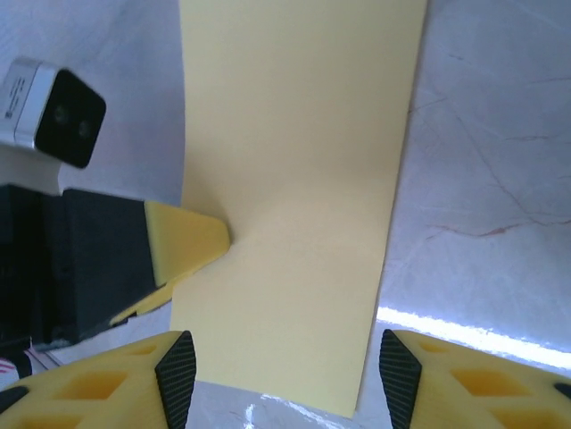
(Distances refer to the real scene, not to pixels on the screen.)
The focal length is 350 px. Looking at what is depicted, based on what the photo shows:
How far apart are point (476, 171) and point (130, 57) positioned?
0.235m

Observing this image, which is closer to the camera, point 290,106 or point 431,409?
point 431,409

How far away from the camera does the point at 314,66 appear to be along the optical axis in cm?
15.4

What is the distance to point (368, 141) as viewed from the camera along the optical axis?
14.4cm

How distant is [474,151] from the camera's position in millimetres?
120

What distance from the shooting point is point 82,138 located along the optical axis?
7.41 inches

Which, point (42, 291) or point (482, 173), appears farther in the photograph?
point (42, 291)

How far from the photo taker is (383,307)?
153mm

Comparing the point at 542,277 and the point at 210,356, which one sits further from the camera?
the point at 210,356

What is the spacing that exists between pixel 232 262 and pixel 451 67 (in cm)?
15.0

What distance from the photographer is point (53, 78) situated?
0.163 m

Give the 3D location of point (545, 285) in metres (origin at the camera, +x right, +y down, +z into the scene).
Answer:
(0.087, 0.023, 0.114)

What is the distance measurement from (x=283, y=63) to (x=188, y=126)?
80 millimetres

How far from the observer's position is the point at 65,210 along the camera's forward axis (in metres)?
0.146

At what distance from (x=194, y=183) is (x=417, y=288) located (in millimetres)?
146

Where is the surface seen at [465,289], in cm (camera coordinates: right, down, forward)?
(6.9, 2.7, 13.0)

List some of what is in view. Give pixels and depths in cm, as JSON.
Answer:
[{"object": "paper", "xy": [294, 161], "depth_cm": 17.0}]

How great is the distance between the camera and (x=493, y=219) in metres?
0.120
